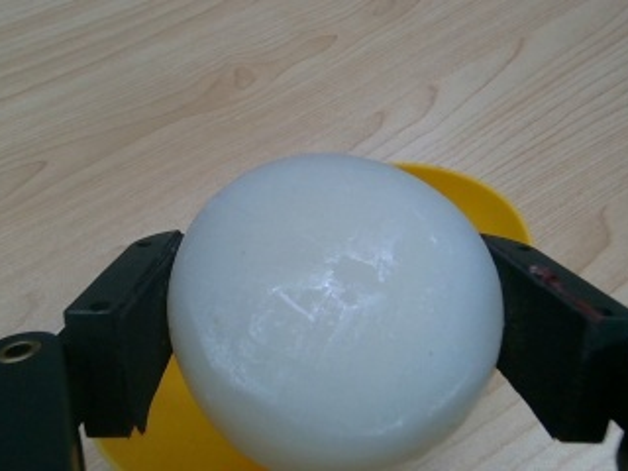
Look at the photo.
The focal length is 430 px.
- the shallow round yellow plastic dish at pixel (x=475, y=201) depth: 13.3 cm
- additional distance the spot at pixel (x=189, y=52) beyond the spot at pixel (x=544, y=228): 3.5 cm
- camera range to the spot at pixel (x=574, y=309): 7.2 cm
